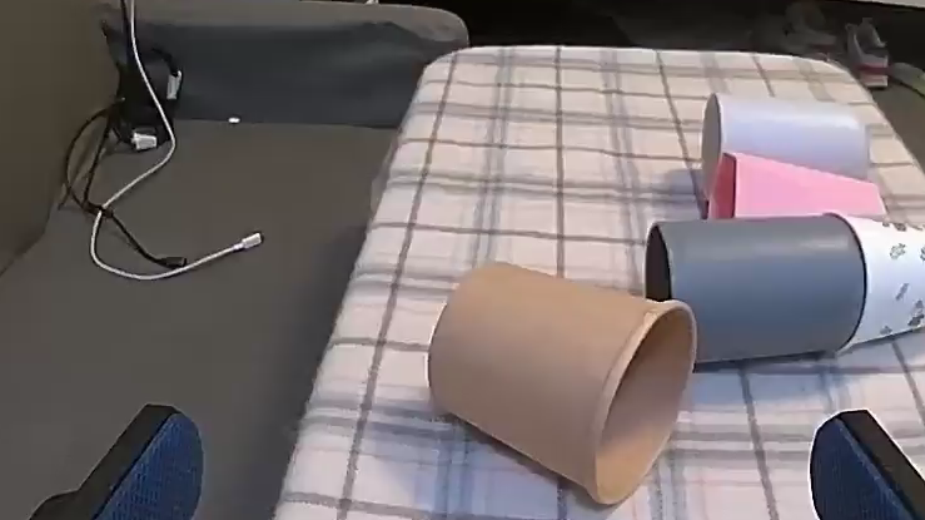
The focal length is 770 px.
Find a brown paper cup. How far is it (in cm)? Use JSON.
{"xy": [562, 394], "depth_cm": 28.1}
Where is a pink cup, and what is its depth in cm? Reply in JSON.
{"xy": [794, 187], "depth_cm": 40.9}
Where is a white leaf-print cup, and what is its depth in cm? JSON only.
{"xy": [915, 272], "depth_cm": 35.1}
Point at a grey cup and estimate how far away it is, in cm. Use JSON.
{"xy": [751, 285], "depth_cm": 34.3}
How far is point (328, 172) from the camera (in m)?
0.925
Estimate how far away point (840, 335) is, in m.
0.351
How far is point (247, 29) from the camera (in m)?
0.993
